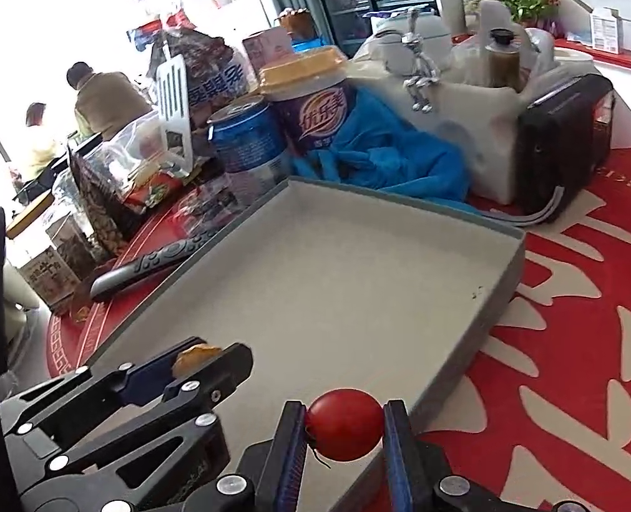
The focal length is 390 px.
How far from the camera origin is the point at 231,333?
25.8 centimetres

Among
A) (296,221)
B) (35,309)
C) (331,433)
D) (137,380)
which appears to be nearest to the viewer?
(331,433)

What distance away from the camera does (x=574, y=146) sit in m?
0.223

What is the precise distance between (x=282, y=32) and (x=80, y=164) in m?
0.300

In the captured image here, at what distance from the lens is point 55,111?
2.224m

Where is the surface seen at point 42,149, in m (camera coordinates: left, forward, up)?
(1.838, 2.061, 0.793)

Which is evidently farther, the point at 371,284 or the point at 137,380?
the point at 371,284

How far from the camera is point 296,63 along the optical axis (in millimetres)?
295

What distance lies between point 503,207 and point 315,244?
0.153 metres

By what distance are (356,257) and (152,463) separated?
0.672 ft

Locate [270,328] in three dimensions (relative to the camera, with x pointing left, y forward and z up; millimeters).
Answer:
(30, 251, -47)

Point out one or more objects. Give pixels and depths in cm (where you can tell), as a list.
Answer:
- red cherry tomato (345, 424): 10.4 cm
- husked fruit (195, 355)

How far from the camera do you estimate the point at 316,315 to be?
246 mm

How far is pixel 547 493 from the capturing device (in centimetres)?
12.1

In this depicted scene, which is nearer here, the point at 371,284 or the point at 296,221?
the point at 371,284

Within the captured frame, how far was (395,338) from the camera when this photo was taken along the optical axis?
213 millimetres

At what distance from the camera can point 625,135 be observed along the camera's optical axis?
300mm

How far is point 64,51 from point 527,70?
3.276 metres
